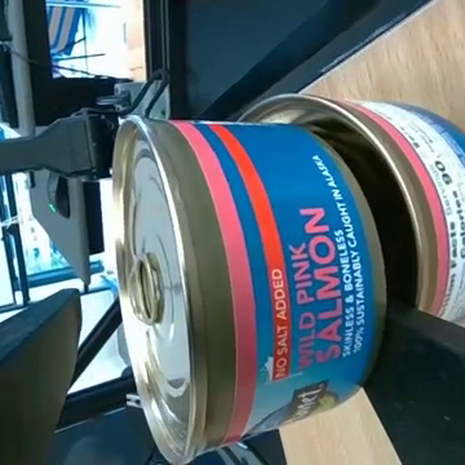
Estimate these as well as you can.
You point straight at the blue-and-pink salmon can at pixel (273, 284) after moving 0.8 cm right and 2.0 cm up.
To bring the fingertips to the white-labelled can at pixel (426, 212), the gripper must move 4.6 cm right, 2.7 cm up and 0.7 cm back.
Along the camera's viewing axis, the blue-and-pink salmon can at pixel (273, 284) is 7.8 cm out.
